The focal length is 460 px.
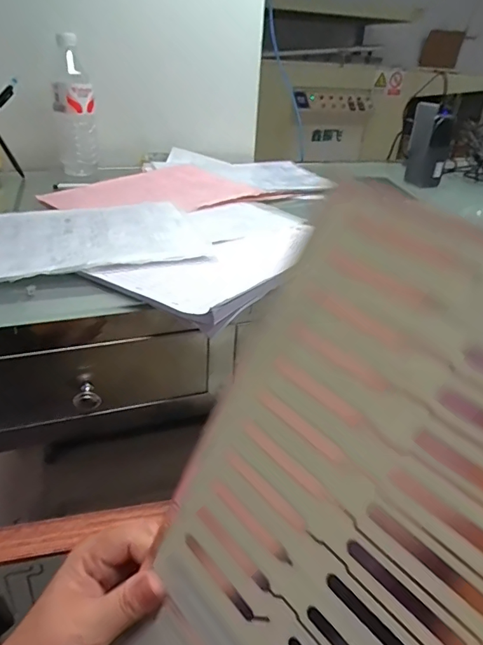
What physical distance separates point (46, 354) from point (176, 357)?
0.13 meters

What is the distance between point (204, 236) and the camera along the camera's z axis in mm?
570

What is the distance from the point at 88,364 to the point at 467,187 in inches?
37.38

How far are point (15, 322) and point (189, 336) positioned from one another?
163mm

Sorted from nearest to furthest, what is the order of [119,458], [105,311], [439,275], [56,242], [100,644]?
[439,275] → [100,644] → [105,311] → [56,242] → [119,458]

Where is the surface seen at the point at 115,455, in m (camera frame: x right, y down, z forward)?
(-0.336, 0.352, 1.225)

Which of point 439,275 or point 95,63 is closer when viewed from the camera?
point 439,275

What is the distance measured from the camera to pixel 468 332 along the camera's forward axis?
0.745 feet

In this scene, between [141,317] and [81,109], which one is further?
[81,109]

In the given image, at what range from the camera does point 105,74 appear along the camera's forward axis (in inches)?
33.16

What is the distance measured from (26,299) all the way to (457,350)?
368mm

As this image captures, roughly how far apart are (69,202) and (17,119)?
262 millimetres

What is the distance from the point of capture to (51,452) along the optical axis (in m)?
1.18

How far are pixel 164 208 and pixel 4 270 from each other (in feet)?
0.80

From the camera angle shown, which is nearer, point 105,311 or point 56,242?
point 105,311

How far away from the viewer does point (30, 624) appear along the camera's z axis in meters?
0.27

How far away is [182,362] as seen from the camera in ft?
1.62

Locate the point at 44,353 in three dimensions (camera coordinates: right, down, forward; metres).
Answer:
(-0.184, 0.029, 0.428)

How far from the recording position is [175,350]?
18.94 inches

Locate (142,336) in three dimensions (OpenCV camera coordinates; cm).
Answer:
(-9.9, 1.4, 45.5)

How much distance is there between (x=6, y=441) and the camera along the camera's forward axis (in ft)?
1.52

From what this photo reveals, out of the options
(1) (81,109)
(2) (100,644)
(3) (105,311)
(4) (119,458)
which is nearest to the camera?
(2) (100,644)

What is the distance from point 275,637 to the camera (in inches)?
8.47
